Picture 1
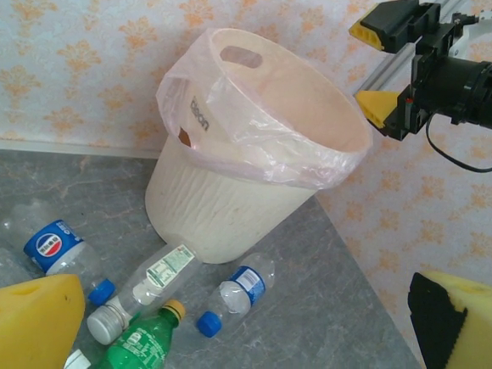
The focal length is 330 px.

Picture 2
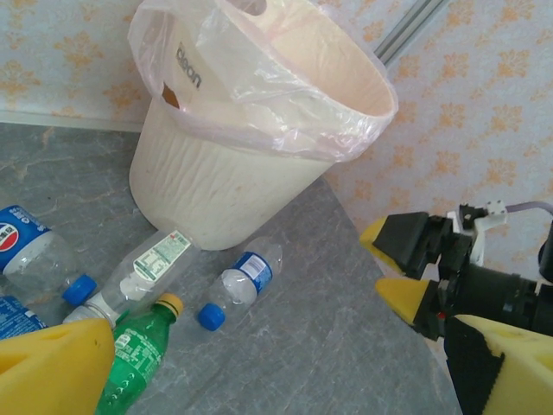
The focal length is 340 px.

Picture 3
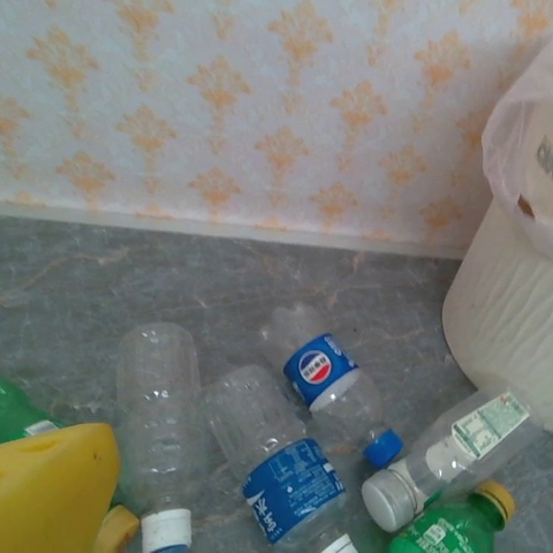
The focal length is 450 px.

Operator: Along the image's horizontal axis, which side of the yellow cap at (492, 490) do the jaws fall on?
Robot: left
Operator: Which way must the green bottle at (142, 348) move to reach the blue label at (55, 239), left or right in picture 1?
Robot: left
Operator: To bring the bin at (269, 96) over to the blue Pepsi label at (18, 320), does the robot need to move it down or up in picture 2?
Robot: down
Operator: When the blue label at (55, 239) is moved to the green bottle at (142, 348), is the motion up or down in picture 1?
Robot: down
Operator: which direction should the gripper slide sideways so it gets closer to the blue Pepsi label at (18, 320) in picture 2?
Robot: left
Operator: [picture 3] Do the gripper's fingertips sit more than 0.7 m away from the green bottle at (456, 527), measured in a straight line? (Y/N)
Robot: N.
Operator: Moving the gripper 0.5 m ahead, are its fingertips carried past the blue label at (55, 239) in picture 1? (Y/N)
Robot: Y.
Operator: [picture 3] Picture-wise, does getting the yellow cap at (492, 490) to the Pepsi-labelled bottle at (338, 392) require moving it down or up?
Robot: up
